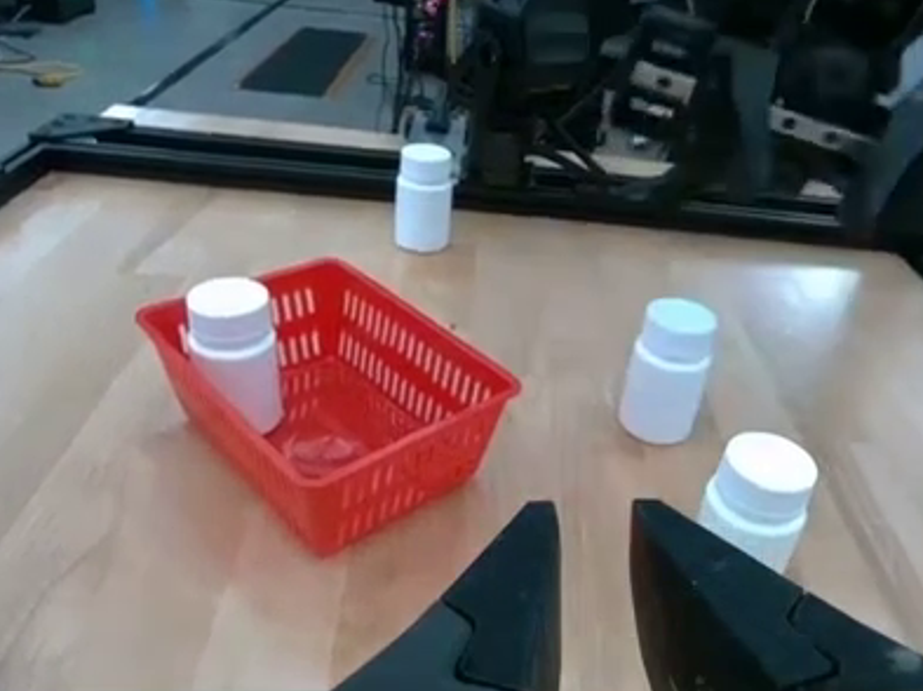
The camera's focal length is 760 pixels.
Q: Would the smooth round cap at pixel x=226, y=302 be too wide to fit between fingers spread 0.082 m apart?
(A) Yes
(B) No
A: B
Q: how far and which way, in camera directions (left/right, up/down, forward/back), is the smooth round cap at pixel x=226, y=302 from the red basket at pixel x=395, y=393?
(A) right 0.067 m, down 0.041 m and back 0.061 m
(B) left 0.067 m, down 0.041 m and back 0.061 m
(C) right 0.067 m, up 0.041 m and back 0.061 m
(D) left 0.067 m, up 0.041 m and back 0.061 m
A: D
